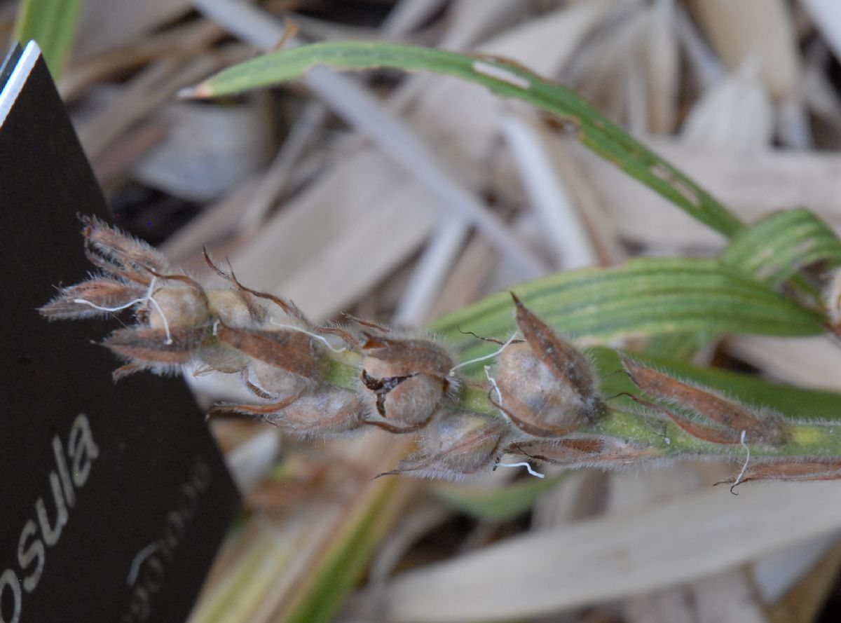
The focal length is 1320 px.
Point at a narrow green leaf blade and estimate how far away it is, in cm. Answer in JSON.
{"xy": [497, 83], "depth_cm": 13.1}
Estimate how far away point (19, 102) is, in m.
0.105
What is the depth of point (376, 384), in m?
0.091
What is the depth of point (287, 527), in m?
0.174
